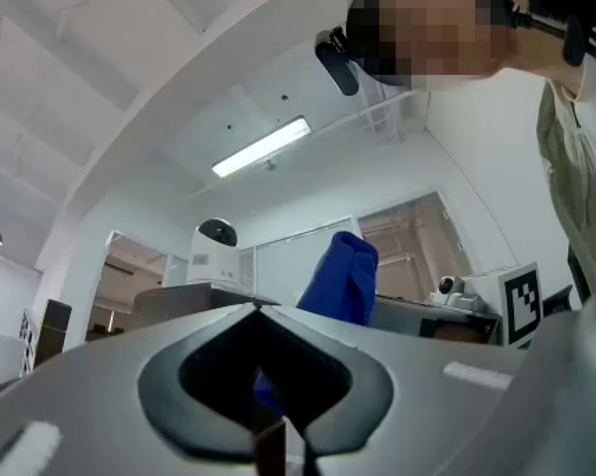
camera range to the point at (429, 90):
1.707 metres
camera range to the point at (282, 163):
3.194 metres
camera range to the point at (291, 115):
2.439 metres
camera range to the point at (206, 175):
3.197 metres
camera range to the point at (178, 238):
2.948 metres
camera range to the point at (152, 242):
2.532 metres
